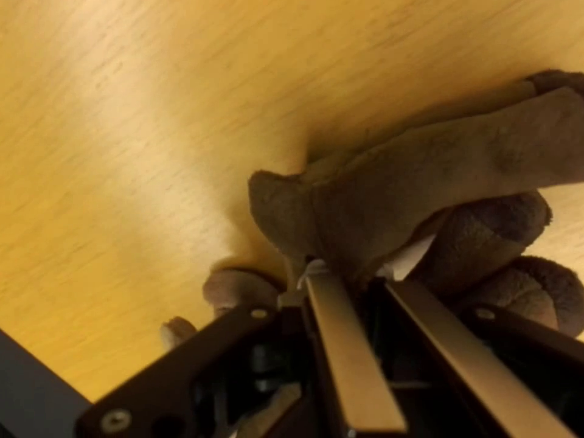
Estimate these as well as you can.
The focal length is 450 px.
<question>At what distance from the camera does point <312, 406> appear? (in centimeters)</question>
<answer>Its depth is about 8.8 cm.</answer>
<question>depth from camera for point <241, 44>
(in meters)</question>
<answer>I'd say 0.174 m.</answer>
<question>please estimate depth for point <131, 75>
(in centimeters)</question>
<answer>Estimated at 18.4 cm.</answer>
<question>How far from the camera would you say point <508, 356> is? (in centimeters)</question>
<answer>The depth is 11.6 cm.</answer>
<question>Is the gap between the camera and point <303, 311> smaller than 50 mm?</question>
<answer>no</answer>
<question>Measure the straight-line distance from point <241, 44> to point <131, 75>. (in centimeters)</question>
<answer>4.9 cm</answer>
